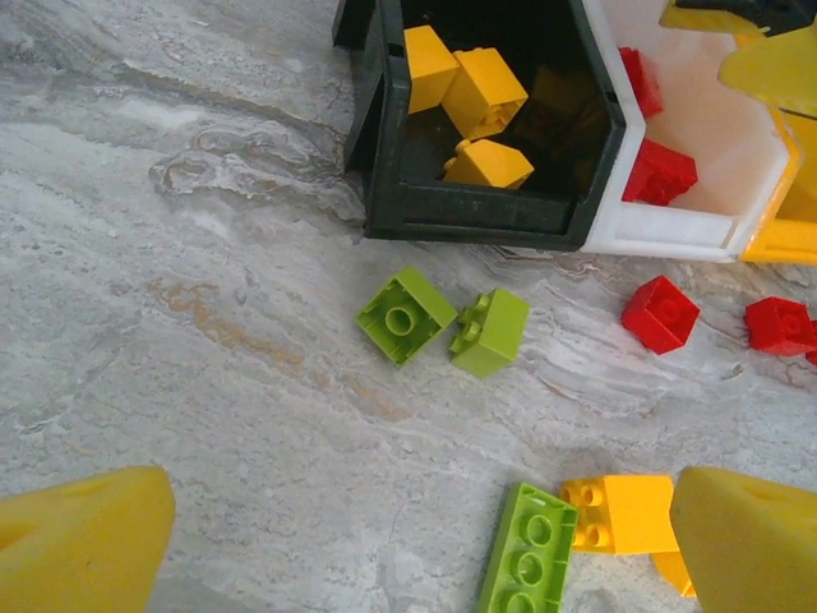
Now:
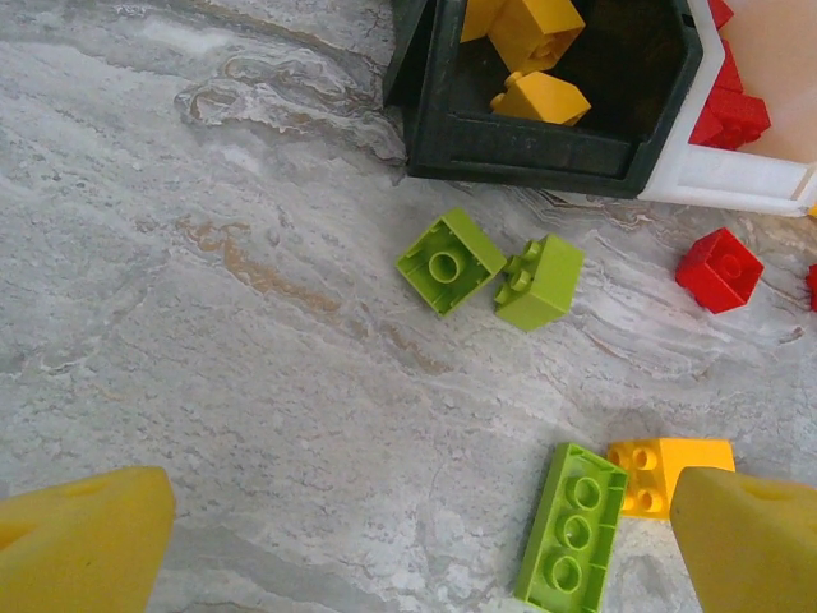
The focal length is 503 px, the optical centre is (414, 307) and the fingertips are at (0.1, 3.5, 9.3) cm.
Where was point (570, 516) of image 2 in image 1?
[523, 553]
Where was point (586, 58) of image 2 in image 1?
[531, 123]
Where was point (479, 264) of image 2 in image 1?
[430, 318]
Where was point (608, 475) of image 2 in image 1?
[559, 512]
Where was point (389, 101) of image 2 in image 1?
[350, 167]
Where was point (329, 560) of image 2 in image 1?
[293, 605]
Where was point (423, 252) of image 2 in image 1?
[379, 307]
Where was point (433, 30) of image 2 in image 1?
[382, 110]
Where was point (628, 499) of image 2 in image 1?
[579, 535]
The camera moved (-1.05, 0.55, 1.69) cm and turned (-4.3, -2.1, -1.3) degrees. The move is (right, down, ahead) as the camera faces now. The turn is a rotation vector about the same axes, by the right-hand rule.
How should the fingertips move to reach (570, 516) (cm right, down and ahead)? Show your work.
Same point in image 1: (523, 553)
Lens distortion: small
Corrected for the turn = (523, 553) rotated by (4.3, 2.1, 1.3) degrees = (533, 512)
Disparity in x = 533 - 570 = -37 px
Pixels from centre = 533 - 414 = 119 px
Depth = (focal length · move right - pixels from centre · move ahead) / disparity = (503 · (-1.05) - 119 · 1.69) / (-37) = (-528.15 - 201.11) / (-37) = -729.26 / (-37) = 19.7 cm
Right of the camera = (x - centre x) · depth / focal length = (570 - 414) · 19.7 / 503 = 6.1 cm
Down from the camera = (y - centre y) · depth / focal length = (516 - 307) · 19.7 / 503 = 8.2 cm
From the fingertips = (right, down, depth) - fingertips = (6.1, 8.2, 19.7) - (0.1, 3.5, 9.3) = (6.0, 4.7, 10.4) cm
Would the fingertips close on that exact spot? no
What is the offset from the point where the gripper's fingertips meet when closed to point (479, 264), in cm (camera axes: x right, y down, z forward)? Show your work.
Same point in image 1: (430, 318)
Lens distortion: small
Corrected for the turn = (430, 318) rotated by (4.3, 2.1, 1.3) degrees = (449, 281)
Disparity in x = 449 - 479 = -30 px
Pixels from centre = 449 - 414 = 35 px
Depth = (focal length · move right - pixels from centre · move ahead) / disparity = (503 · (-1.05) - 35 · 1.69) / (-30) = (-528.15 - 59.15) / (-30) = -587.3 / (-30) = 19.6 cm
Right of the camera = (x - centre x) · depth / focal length = (479 - 414) · 19.6 / 503 = 2.5 cm
Down from the camera = (y - centre y) · depth / focal length = (264 - 307) · 19.6 / 503 = -1.7 cm
From the fingertips = (right, down, depth) - fingertips = (2.5, -1.7, 19.6) - (0.1, 3.5, 9.3) = (2.4, -5.2, 10.3) cm
Would the fingertips close on that exact spot? no
